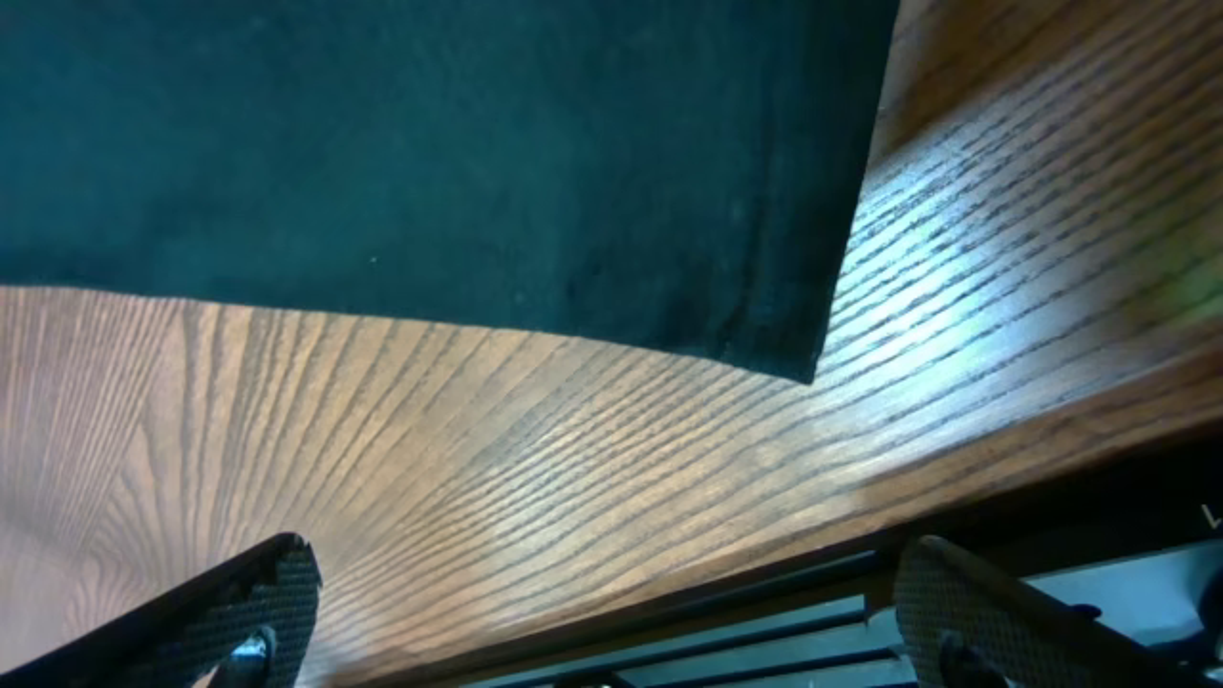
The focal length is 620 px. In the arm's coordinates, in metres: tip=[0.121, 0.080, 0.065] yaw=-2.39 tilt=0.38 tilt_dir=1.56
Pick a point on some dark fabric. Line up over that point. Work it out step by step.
Dark fabric: at (558, 165)
Where the gripper would land: (689, 296)
Error right in the picture ≈ -0.033 m
Error up in the picture ≈ 0.027 m
Picture right, in the arm's axes = (cos(yaw), sin(yaw)) = (cos(-2.39), sin(-2.39)) = (-0.731, -0.683)
Picture up, in the arm's axes = (-sin(yaw), cos(yaw)) = (0.683, -0.731)
Move = error right × picture right + error up × picture up = -0.033 × (-0.731, -0.683) + 0.027 × (0.683, -0.731) = (0.043, 0.003) m
Goal = tip + move = (0.121, 0.080) + (0.043, 0.003) = (0.164, 0.083) m
Distance to move = √(0.043² + 0.003²) = 0.043 m
Lined up to begin with (within 0.02 m)? 0.043 ≥ 0.02, so no
